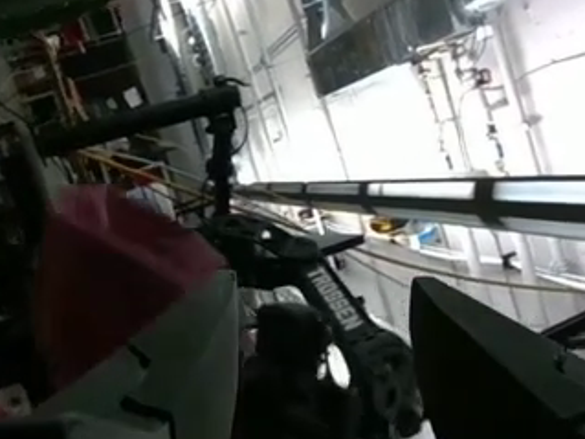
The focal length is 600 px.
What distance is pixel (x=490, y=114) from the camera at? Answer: The camera is 324.2 cm from pixel (x=490, y=114).
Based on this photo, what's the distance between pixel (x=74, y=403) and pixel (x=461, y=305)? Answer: 5.7 cm
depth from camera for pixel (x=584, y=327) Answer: 74.8 cm or so.
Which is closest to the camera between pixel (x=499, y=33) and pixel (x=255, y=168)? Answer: Closer: pixel (x=499, y=33)
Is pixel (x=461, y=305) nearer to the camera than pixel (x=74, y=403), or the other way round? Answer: Pixel (x=74, y=403), it seems.
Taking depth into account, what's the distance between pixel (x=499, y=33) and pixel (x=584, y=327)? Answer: 269.7 cm or so.
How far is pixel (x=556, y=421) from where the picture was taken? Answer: The depth is 6.3 cm.
